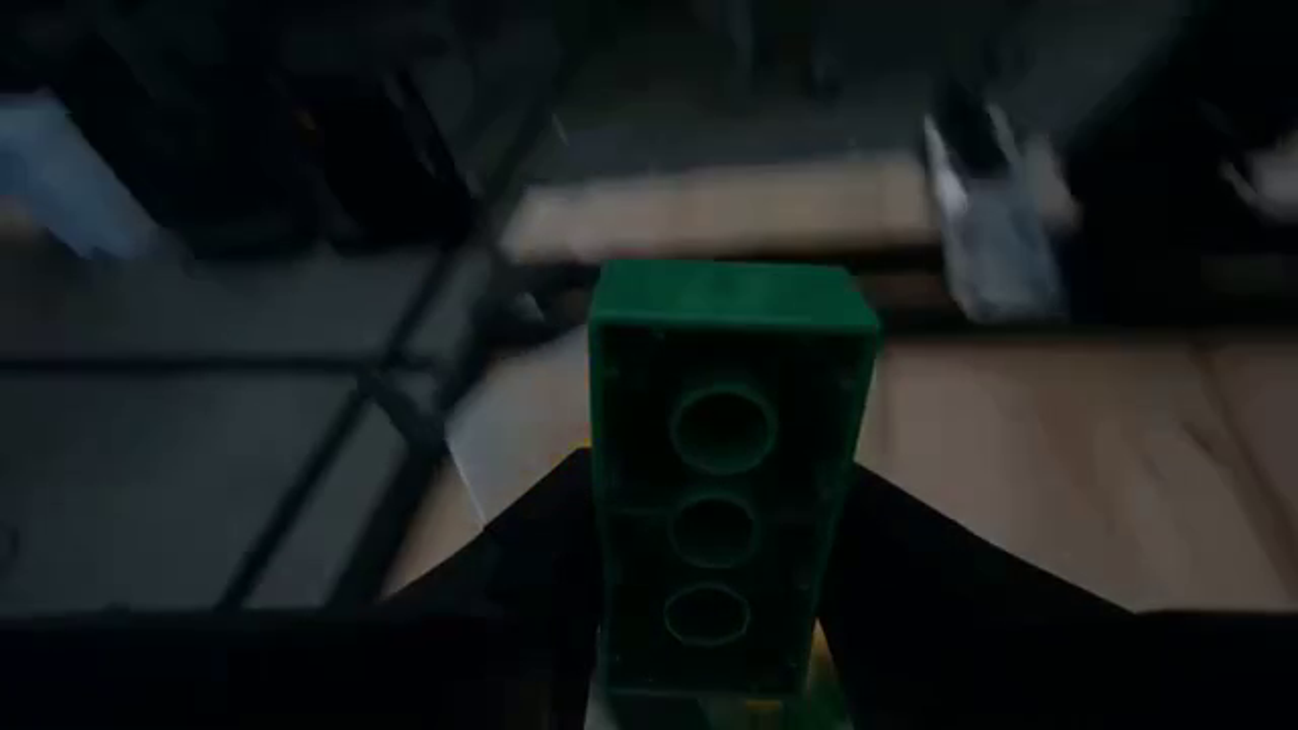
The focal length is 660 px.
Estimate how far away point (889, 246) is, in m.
0.378
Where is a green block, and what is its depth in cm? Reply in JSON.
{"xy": [733, 343], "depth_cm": 7.0}
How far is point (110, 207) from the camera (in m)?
2.418
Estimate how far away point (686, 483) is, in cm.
7.8
